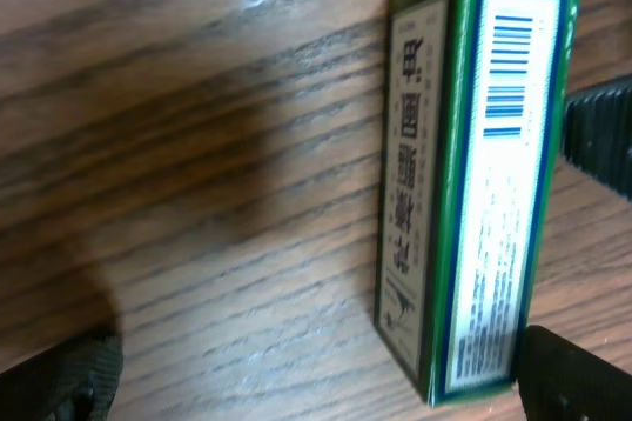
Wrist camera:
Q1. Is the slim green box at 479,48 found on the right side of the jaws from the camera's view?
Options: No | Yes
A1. Yes

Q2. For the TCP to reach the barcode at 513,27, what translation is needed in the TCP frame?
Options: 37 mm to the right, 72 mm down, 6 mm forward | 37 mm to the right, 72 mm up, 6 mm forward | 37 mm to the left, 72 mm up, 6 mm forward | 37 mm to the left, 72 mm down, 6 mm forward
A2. 37 mm to the right, 72 mm up, 6 mm forward

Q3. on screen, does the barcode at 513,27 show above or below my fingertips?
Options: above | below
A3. above

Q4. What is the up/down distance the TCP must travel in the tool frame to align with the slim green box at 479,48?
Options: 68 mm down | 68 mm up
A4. 68 mm up

